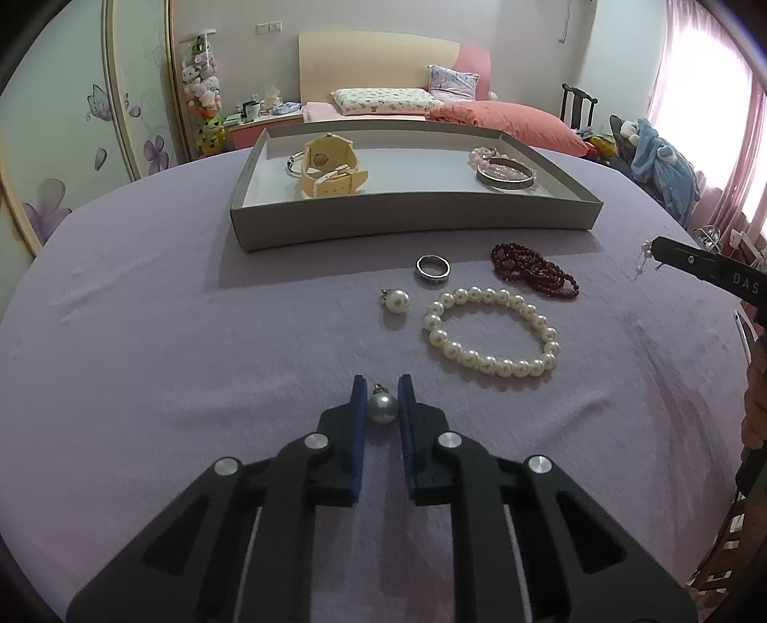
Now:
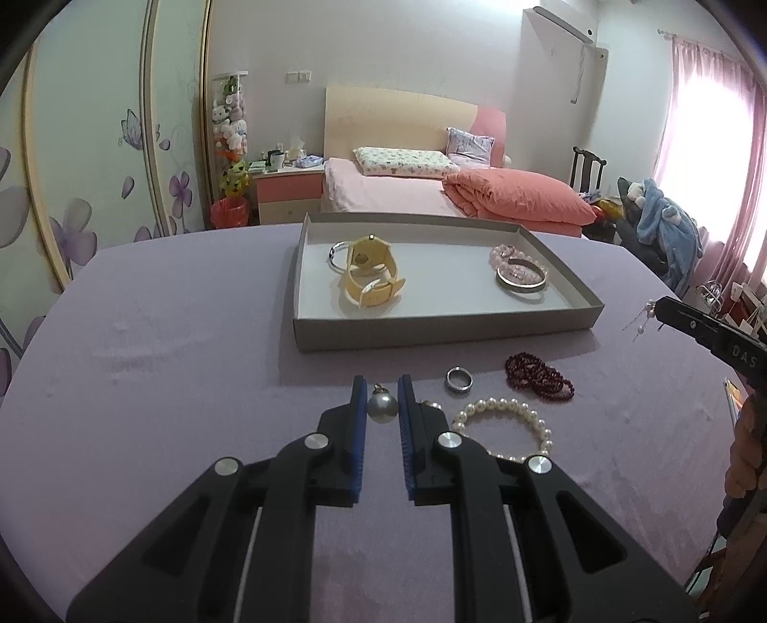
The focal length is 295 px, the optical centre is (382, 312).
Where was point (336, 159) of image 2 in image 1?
[314, 103]
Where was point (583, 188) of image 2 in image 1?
[573, 125]
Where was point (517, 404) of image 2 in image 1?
[508, 296]
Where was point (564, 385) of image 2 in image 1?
[566, 280]
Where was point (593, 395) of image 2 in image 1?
[601, 297]
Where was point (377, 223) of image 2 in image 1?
[342, 131]
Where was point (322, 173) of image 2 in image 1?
[300, 117]
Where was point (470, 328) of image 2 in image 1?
[444, 210]
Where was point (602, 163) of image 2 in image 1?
[593, 102]
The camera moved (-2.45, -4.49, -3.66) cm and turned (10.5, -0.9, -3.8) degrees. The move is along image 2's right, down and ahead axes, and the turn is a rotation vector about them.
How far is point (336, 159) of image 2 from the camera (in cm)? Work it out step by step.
Same point in image 1: (314, 103)
Lens distortion: too large to triangulate
Estimated depth ~ 191.4 cm
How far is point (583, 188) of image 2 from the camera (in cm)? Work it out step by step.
Same point in image 1: (573, 125)
Lens distortion: too large to triangulate
Estimated depth ~ 206.3 cm
